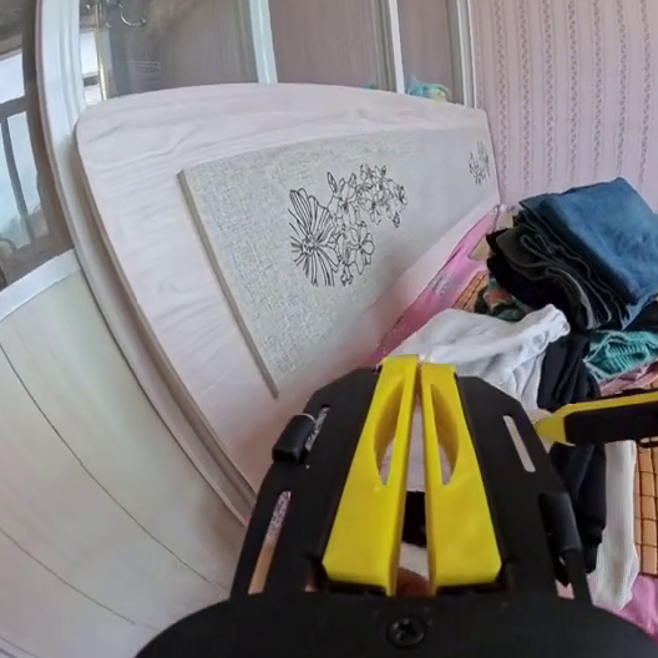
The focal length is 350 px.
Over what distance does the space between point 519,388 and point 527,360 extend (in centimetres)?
4.4

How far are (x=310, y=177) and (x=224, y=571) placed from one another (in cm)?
85.3

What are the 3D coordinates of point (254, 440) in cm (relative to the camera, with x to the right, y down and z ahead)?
(-12.2, 17.2, 54.4)

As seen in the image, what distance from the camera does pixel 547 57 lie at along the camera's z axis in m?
1.236

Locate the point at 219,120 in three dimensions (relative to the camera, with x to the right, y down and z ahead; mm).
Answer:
(-167, -290, 450)

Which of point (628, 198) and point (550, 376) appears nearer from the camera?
point (550, 376)

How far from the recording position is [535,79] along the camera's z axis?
52.36 inches

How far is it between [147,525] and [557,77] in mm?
2285

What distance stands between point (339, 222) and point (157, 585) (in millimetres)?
803

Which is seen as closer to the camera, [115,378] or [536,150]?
[115,378]

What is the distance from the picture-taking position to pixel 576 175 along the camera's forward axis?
1432mm

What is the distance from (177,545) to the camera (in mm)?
618

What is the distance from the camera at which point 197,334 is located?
46.1cm

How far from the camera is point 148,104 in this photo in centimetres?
36.8

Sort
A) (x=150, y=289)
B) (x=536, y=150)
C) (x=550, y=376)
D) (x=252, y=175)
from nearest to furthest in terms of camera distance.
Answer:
(x=550, y=376) < (x=150, y=289) < (x=252, y=175) < (x=536, y=150)

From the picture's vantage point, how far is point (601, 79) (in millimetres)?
1129

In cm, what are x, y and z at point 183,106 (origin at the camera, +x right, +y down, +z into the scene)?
(-20.6, -28.8, 40.6)

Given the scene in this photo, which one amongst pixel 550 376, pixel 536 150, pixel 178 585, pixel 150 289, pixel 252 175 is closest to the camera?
pixel 550 376

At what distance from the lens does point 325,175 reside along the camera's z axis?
2.012ft

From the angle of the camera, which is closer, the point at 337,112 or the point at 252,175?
the point at 252,175

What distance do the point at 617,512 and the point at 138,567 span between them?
0.780 metres

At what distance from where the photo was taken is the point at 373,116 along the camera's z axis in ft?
2.385

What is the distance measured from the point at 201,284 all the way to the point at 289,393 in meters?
0.232
